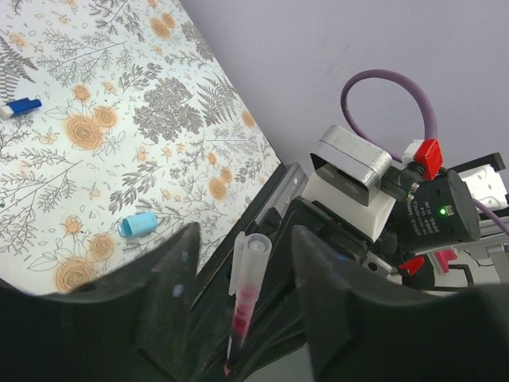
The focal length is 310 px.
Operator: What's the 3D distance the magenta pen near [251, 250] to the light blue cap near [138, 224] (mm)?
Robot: roughly 280 millimetres
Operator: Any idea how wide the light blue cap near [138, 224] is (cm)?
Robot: roughly 2.4 centimetres
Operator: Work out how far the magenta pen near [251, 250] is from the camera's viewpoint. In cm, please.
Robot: roughly 12.3 centimetres
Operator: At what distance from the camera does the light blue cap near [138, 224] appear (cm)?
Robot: roughly 37.0 centimetres
